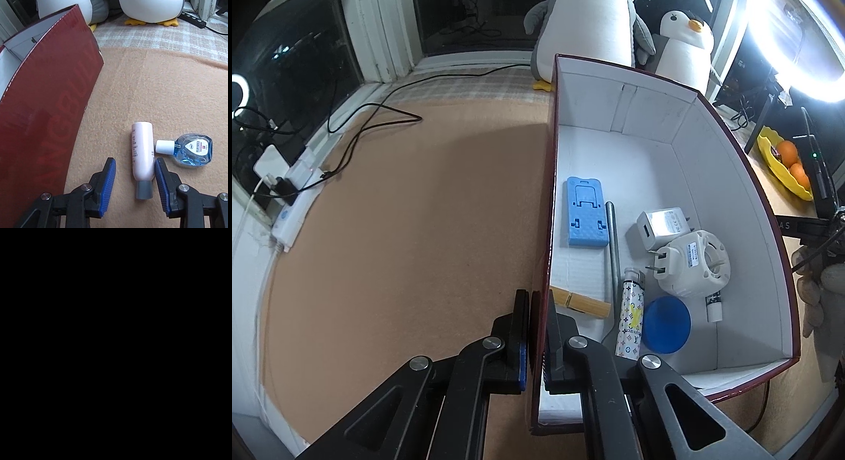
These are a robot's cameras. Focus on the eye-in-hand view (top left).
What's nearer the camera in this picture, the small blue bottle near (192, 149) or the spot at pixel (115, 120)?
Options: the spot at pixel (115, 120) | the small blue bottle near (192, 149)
the small blue bottle near (192, 149)
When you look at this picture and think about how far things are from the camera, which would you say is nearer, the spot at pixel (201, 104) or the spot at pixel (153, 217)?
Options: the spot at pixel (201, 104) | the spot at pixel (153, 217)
the spot at pixel (153, 217)
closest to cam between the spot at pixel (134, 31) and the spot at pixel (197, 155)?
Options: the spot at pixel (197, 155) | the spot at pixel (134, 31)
the spot at pixel (197, 155)
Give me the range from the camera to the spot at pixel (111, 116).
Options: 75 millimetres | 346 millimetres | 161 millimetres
161 millimetres
